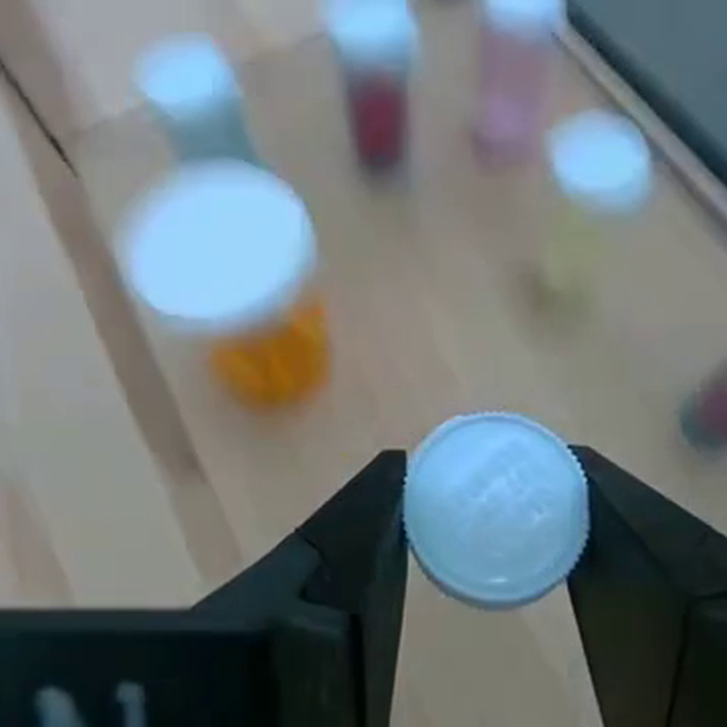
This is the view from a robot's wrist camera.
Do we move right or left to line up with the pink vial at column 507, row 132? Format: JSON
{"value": "right"}
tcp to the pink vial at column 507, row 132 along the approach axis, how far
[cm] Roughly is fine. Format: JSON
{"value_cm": 16}
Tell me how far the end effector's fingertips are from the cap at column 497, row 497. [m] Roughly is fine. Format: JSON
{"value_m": 0.02}
